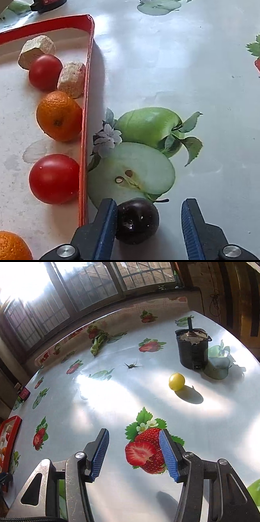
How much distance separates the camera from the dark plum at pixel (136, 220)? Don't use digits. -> Five inches.
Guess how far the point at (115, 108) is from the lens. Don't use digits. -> Eight inches.
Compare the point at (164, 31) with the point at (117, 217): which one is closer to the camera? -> The point at (117, 217).
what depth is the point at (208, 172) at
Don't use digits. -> Six inches.
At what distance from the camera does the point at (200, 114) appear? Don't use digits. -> Seven inches.
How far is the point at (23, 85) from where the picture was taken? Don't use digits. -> Nine inches.
